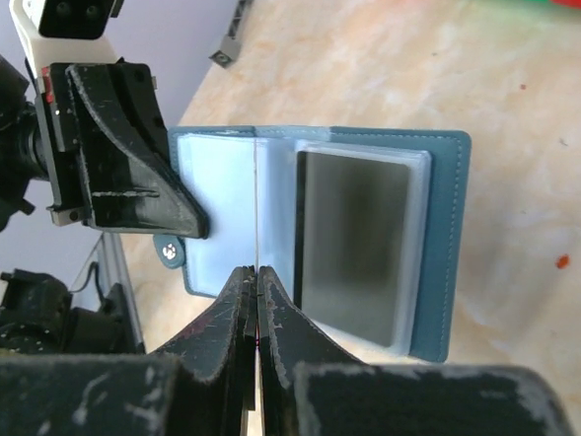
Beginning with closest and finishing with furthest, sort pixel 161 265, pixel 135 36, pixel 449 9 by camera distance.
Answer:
pixel 449 9 < pixel 161 265 < pixel 135 36

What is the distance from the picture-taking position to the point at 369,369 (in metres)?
0.034

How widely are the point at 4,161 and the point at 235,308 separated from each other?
292 mm

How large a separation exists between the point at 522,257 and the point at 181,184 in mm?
183

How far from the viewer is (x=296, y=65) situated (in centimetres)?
47.3

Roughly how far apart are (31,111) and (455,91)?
295 millimetres

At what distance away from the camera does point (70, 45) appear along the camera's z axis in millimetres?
251

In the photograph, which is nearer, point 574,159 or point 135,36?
point 574,159

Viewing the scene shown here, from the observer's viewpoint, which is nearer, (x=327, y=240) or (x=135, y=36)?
(x=327, y=240)

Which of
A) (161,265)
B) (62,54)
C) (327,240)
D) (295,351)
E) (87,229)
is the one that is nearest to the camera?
(295,351)

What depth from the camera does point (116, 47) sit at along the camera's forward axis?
663mm

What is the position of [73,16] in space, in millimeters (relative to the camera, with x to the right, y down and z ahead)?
(-128, -119, 243)

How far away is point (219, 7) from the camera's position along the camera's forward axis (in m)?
0.702

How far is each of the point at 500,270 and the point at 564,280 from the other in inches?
1.15

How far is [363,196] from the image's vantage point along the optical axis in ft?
0.591

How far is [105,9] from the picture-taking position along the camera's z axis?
0.252 m

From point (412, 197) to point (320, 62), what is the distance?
31.1 cm

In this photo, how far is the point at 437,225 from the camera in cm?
17.2

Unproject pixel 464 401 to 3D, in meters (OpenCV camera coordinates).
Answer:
(0.013, 0.014, 0.033)

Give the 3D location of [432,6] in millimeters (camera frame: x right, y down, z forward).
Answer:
(112, -167, 341)

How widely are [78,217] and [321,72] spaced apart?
27.6cm

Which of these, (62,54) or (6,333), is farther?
(6,333)

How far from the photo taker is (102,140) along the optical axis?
254mm
